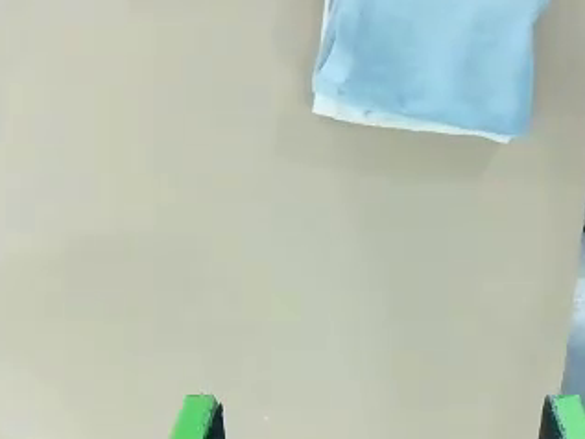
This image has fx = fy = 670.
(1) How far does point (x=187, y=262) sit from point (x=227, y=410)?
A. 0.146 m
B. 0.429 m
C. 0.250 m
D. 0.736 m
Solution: A.
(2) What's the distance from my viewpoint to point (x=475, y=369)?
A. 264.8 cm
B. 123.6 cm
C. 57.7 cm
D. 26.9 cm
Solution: C.
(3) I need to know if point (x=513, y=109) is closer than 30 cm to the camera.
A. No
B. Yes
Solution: A.
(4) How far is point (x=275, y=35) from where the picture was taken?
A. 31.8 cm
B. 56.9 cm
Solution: B.
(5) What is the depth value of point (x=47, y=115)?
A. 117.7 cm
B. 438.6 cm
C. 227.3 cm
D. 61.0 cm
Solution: D.
